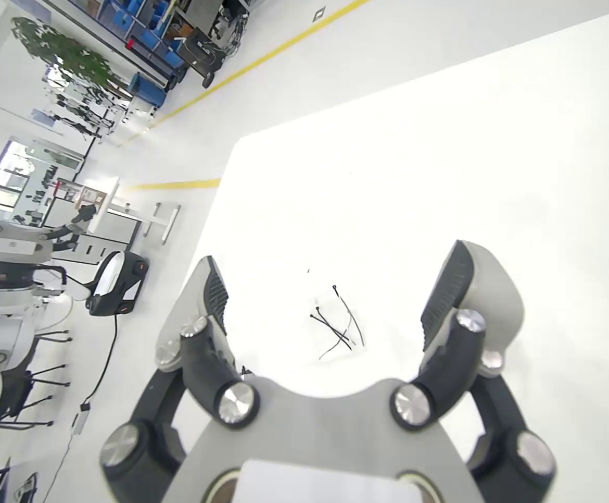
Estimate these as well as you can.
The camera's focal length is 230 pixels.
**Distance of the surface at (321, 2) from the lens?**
78.6 in or so.

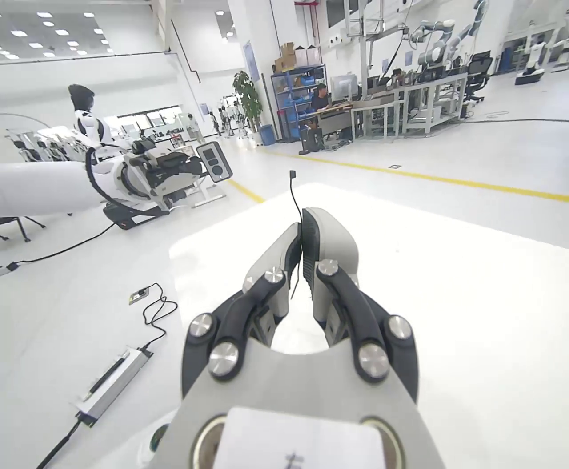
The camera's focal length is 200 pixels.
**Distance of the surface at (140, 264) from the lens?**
72.1 in or so.

